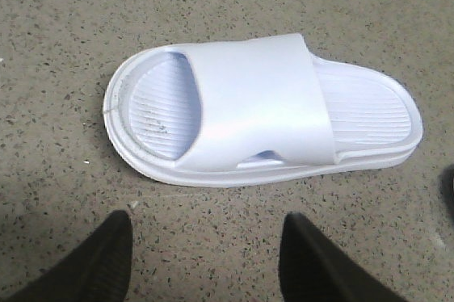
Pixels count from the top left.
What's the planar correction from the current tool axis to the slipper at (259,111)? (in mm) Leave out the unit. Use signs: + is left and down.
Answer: [-30, -1]
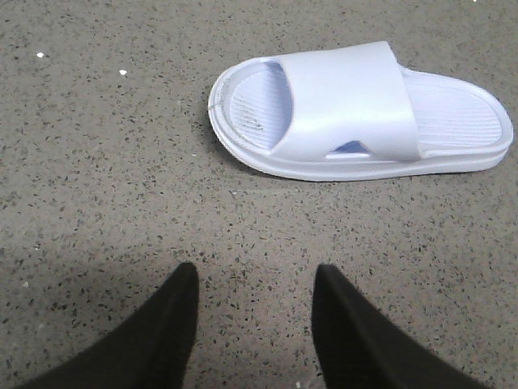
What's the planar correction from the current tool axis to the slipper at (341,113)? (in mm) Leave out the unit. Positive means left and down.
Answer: [-53, -22]
